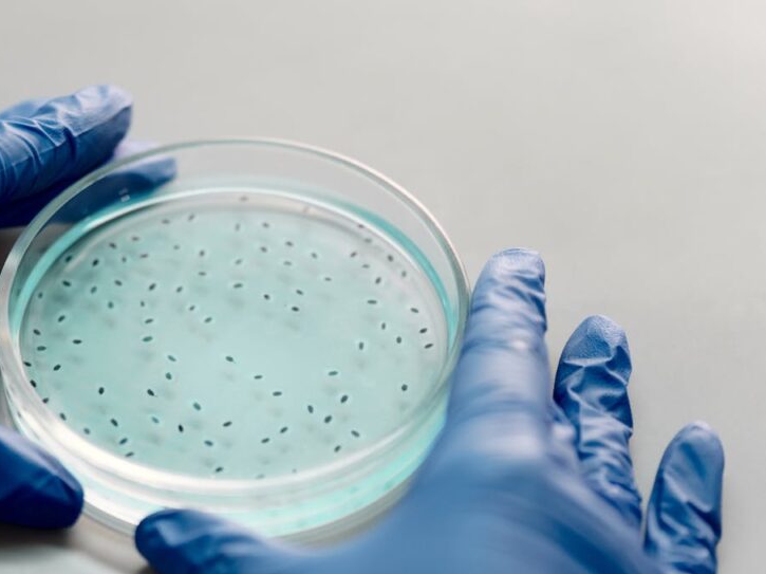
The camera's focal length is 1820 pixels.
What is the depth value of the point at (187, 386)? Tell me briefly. The depth of the point at (187, 386) is 35.5 cm.
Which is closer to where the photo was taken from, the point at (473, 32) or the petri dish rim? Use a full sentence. Measured from the camera, the closer of the point at (473, 32) and the petri dish rim is the petri dish rim.
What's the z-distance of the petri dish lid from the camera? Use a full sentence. In this image, the depth of the petri dish lid is roughly 36.5 cm.
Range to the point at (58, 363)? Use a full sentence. The range from the camera to the point at (58, 363) is 36.0 cm.
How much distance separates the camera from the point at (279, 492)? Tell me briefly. The point at (279, 492) is at a depth of 32.5 cm.
